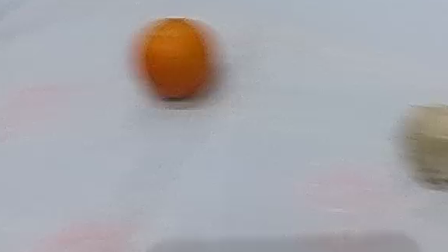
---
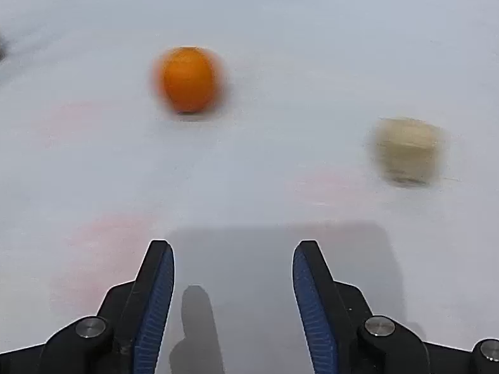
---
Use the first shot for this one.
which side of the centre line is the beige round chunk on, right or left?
right
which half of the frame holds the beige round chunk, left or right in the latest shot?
right
